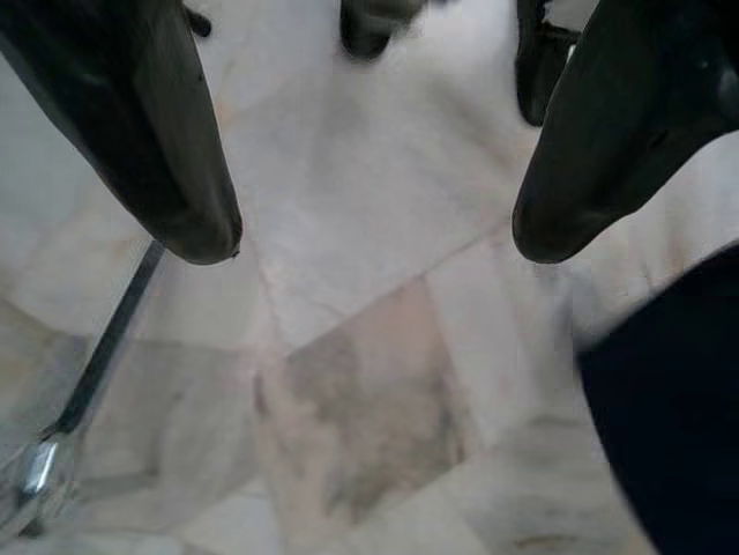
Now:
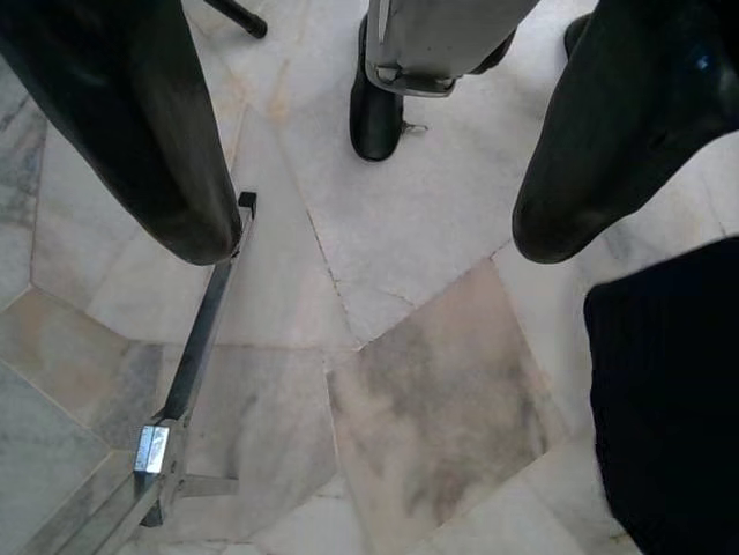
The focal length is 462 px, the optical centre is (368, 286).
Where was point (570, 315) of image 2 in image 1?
[495, 335]
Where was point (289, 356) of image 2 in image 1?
[216, 358]
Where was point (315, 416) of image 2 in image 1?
[240, 417]
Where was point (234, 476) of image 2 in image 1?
[156, 470]
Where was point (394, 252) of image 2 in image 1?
[327, 263]
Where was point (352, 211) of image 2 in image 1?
[289, 219]
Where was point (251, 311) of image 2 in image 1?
[180, 311]
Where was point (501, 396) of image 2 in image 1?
[423, 408]
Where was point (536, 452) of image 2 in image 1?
[452, 462]
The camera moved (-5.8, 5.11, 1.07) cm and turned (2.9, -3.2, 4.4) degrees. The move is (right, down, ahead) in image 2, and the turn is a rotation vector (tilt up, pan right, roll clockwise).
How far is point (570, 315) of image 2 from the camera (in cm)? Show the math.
Match in image 1: (495, 335)
Lens distortion: small
Corrected for the turn = (495, 335) rotated by (-2.9, 3.2, -4.4) degrees = (528, 349)
Shift in x = 528 − 570 = -42 px
Pixels from centre = 528 − 368 = 160 px
Depth = (focal length × move right − pixels from centre × move ahead) ÷ shift = (462 × (-5.8) − 160 × 1.07) ÷ (-42) = (-2679.6 − 171.2) ÷ (-42) = -2850.8 ÷ (-42) = 67.9 cm
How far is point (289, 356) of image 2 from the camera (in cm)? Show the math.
Match in image 1: (216, 358)
Lens distortion: small
Corrected for the turn = (216, 358) rotated by (-2.9, 3.2, -4.4) degrees = (250, 391)
Shift in x = 250 − 289 = -39 px
Pixels from centre = 250 − 368 = -118 px
Depth = (focal length × move right − pixels from centre × move ahead) ÷ shift = (462 × (-5.8) − (-118) × 1.07) ÷ (-39) = (-2679.6 − (-126.26)) ÷ (-39) = -2553.34 ÷ (-39) = 65.5 cm
